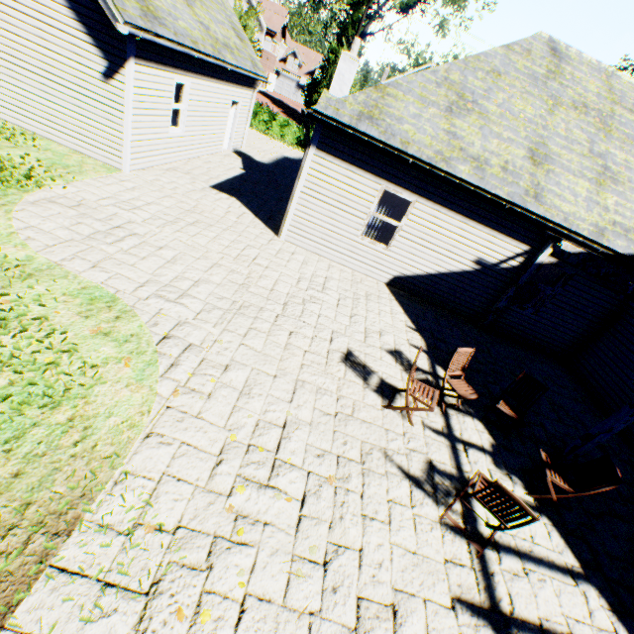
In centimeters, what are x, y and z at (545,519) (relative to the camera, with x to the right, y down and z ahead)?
(354, 314, 491)

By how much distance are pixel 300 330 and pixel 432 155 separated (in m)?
5.55

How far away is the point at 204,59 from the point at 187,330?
9671mm

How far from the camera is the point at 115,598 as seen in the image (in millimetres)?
2594

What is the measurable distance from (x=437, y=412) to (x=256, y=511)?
12.6ft

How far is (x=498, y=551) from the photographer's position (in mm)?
4199

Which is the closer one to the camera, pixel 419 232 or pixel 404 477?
pixel 404 477

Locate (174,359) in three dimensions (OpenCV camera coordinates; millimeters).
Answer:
(-2100, 622, 4684)

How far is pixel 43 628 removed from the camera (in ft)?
7.69

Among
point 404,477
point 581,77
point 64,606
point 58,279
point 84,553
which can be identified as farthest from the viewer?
point 581,77

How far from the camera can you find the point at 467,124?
8.39 metres

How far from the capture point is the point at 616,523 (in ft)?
17.8

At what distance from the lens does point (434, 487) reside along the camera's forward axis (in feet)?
15.1

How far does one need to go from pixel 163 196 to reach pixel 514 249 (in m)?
9.91

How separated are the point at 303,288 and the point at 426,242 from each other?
396 cm

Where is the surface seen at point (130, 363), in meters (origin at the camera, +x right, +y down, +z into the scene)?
(-2.57, 0.63, 4.36)

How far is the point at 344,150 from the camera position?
8.13 meters

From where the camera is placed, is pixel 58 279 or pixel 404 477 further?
pixel 58 279

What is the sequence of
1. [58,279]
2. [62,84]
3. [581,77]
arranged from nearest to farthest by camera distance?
[58,279]
[62,84]
[581,77]

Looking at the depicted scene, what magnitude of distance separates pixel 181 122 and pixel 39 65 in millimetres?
3817

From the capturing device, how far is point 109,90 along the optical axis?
818 centimetres

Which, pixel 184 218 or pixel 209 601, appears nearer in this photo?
pixel 209 601

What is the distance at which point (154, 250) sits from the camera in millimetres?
6684
